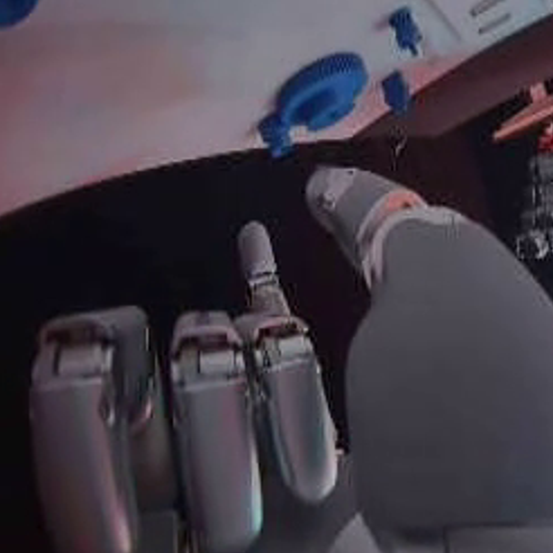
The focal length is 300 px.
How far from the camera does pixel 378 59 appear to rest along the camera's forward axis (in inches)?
6.99

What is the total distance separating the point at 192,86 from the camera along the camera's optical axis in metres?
0.123

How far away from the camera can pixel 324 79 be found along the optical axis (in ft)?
0.511

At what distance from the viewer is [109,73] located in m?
0.091

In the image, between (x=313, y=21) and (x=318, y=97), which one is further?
(x=318, y=97)

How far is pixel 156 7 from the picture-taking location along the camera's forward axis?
0.075 meters

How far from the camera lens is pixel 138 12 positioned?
0.072 m

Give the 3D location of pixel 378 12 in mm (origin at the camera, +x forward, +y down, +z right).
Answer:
(125, -108, 46)

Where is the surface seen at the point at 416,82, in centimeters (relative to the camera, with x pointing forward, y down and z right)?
(24.3, -15.0, 12.6)

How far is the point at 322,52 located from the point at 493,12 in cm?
11.4

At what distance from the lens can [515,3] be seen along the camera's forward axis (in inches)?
4.79

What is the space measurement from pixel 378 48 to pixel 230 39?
106mm

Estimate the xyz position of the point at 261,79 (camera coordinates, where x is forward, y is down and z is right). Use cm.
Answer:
(14.9, -8.2, -1.0)

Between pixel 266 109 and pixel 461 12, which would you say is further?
pixel 266 109

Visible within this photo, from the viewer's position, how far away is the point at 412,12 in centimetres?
13.2

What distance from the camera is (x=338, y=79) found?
15.8 cm

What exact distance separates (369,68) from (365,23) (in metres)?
0.059

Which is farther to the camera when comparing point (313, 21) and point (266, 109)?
point (266, 109)

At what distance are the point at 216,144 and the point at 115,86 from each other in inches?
4.08

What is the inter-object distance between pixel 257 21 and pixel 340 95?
80 mm

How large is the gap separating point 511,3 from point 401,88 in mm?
99
